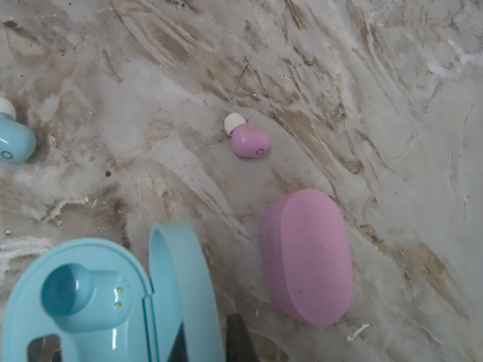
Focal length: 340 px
If the arm swaps the places of the blue earbud near (3, 138) and the pink earbud near (248, 138), which way does the pink earbud near (248, 138) travel in the image, right or left? -> left
Is the blue charging case near (92, 318) most distant from the right or left edge of the photo? -> right
Shove the pink earbud near (248, 138) away from the blue earbud near (3, 138): does it go left or right in this picture? -> right
Would a negative result for the width of the pink charging case near (305, 242) minus the width of the blue earbud near (3, 138) indicate a calculation mistake? -> yes
Sorting the image centre and the blue charging case near (92, 318) by x ascending, which comes first, the centre or the object? -> the object
